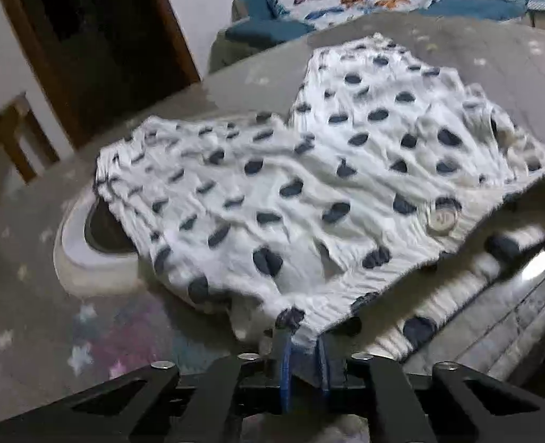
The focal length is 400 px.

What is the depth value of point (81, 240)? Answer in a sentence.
Along the camera's viewing axis, point (81, 240) is 39.3 centimeters out.
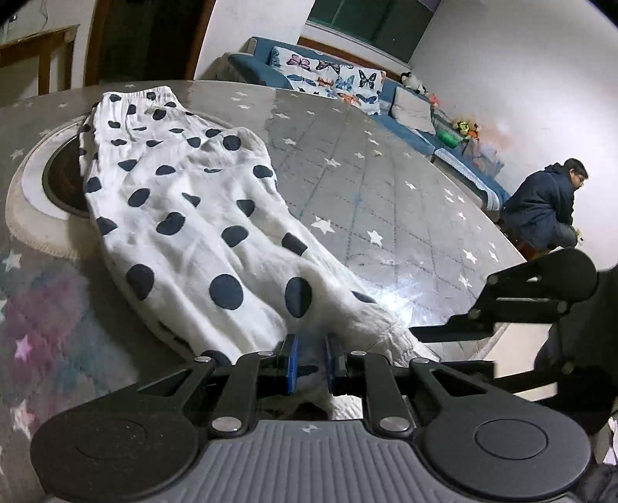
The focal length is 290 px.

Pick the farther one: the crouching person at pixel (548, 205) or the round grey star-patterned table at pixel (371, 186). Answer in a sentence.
Ranking the crouching person at pixel (548, 205) and the round grey star-patterned table at pixel (371, 186) by depth, the farther comes out as the crouching person.
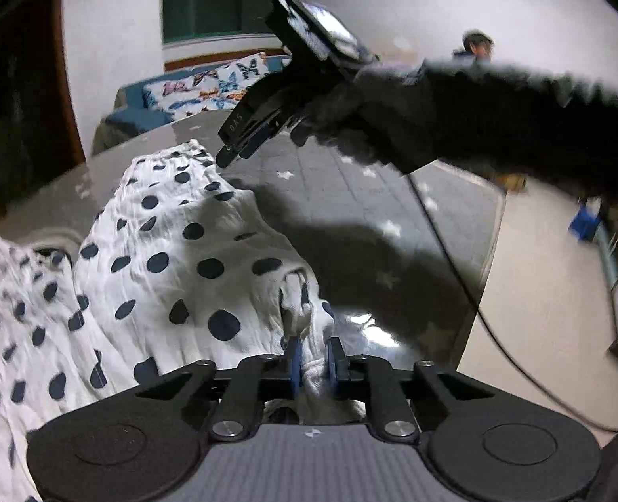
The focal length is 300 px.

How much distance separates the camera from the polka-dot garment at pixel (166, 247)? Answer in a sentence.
The depth of the polka-dot garment at pixel (166, 247) is 23.9 centimeters.
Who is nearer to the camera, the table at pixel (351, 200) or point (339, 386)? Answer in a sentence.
Depth-wise, of the table at pixel (351, 200) and point (339, 386), the nearer is point (339, 386).
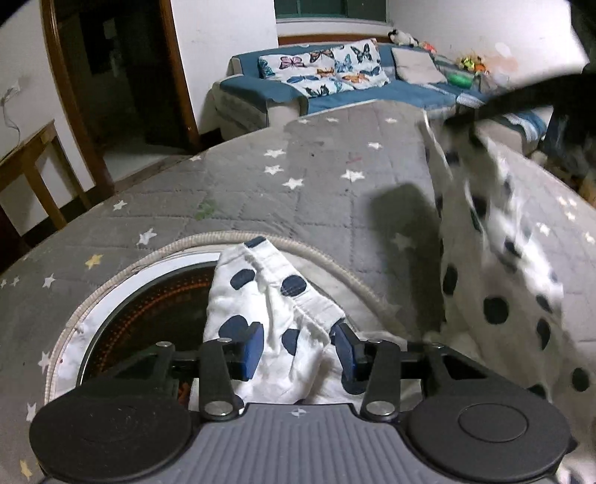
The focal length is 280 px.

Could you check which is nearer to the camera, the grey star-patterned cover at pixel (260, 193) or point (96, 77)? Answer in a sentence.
Between the grey star-patterned cover at pixel (260, 193) and point (96, 77), the lens is nearest to the grey star-patterned cover at pixel (260, 193).
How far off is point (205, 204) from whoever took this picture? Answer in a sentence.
As far as I can tell, point (205, 204) is 31.7 centimeters from the camera.
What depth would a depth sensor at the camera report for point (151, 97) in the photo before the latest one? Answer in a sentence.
The camera sees point (151, 97) in the photo before the latest one at a depth of 164.8 centimeters.
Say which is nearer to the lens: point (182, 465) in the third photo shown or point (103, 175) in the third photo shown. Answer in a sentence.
Of point (182, 465) in the third photo shown and point (103, 175) in the third photo shown, nearest the camera position is point (182, 465) in the third photo shown.
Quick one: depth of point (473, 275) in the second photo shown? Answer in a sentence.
From where the picture was taken, point (473, 275) in the second photo shown is about 32.7 centimeters away.
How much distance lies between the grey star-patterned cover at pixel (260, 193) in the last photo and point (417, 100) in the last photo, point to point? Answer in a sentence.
Point (417, 100) in the last photo lies at a distance from the grey star-patterned cover at pixel (260, 193) in the last photo of about 199.4 centimeters.
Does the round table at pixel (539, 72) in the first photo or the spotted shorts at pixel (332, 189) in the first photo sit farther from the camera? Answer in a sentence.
For the round table at pixel (539, 72) in the first photo versus the spotted shorts at pixel (332, 189) in the first photo, the deeper object is the round table.
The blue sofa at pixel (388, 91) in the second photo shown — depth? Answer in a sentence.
The camera sees the blue sofa at pixel (388, 91) in the second photo shown at a depth of 238.2 centimeters.
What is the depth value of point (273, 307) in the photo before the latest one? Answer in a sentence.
The depth of point (273, 307) in the photo before the latest one is 17.7 centimeters.
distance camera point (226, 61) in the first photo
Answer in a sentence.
Point (226, 61) in the first photo has a depth from the camera of 225.9 centimeters.
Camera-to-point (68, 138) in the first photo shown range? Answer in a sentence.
The range from the camera to point (68, 138) in the first photo shown is 212.6 centimeters.
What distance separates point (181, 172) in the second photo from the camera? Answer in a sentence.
The depth of point (181, 172) in the second photo is 23.4 centimeters.
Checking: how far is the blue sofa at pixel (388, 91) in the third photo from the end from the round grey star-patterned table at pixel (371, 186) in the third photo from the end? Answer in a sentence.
Measured in 3D, the distance from the blue sofa at pixel (388, 91) in the third photo from the end to the round grey star-patterned table at pixel (371, 186) in the third photo from the end is 270.0 centimeters.
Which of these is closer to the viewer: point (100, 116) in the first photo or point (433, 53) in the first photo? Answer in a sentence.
When point (100, 116) in the first photo and point (433, 53) in the first photo are compared by distance to the camera, the closer is point (433, 53) in the first photo.
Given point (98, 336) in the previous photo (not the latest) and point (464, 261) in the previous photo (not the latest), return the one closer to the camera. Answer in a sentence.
Looking at point (98, 336) in the previous photo (not the latest) and point (464, 261) in the previous photo (not the latest), the camera sits closer to point (98, 336) in the previous photo (not the latest).
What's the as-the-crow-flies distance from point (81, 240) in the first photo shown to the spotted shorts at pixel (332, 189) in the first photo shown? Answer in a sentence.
In the real scene, point (81, 240) in the first photo shown and the spotted shorts at pixel (332, 189) in the first photo shown are separated by 27.7 centimeters, point to point.
